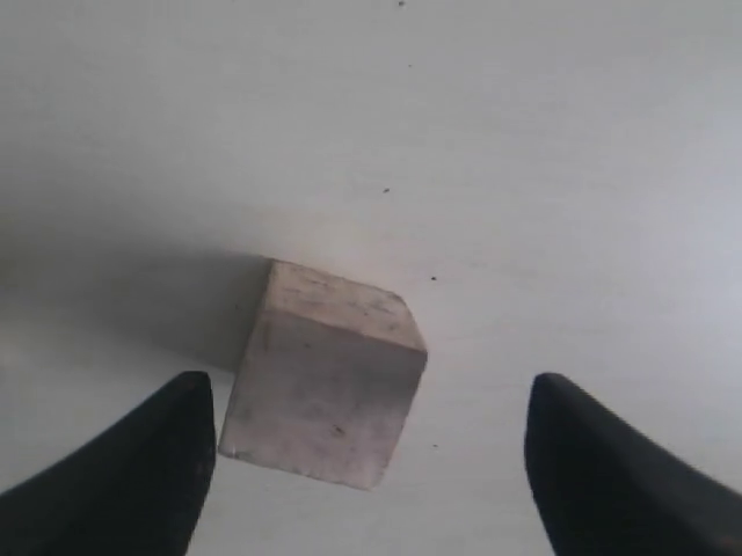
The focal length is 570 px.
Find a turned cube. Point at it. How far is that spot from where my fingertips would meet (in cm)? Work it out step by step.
Where the fingertips would meet: at (366, 407), depth ~ 12.0 cm
Turned cube: at (328, 377), depth ~ 12.4 cm
Ahead = object depth - fingertip depth = 12.4 - 12.0 = 0.4 cm
Right of the fingertips ~ -0.8 cm
Down from the fingertips ~ -0.6 cm
Straight-line distance = sqrt(ahead**2 + right**2 + down**2) = sqrt(0.4**2 + (-0.8)**2 + (-0.6)**2) = 1.1 cm
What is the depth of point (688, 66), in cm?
15.5
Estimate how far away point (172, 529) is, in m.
0.097
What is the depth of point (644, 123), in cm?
15.8
